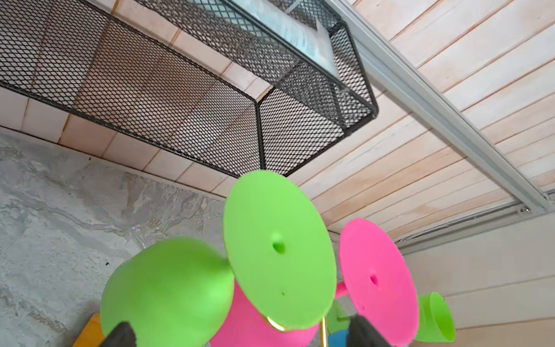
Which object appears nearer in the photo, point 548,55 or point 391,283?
point 391,283

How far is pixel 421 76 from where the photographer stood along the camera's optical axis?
0.410 m

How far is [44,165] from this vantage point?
1.306 ft

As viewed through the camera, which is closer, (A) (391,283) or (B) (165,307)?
(B) (165,307)

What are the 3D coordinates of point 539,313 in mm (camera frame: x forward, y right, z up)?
(763, 559, -281)

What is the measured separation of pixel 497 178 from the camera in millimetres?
624

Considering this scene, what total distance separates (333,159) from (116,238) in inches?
15.38

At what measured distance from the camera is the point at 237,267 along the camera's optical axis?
138mm

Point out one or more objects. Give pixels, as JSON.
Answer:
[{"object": "green wine glass", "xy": [165, 300]}]

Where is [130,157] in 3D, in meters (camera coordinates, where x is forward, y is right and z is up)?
(0.494, -0.248, 0.026)

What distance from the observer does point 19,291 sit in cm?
33.2

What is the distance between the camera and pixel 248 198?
160 mm

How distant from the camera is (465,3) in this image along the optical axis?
36.8 cm

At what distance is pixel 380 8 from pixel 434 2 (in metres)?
0.060

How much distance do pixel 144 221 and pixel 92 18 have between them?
0.299 metres

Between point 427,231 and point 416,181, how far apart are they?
0.292m

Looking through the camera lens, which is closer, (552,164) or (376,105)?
(376,105)

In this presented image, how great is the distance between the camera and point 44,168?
39.8 centimetres
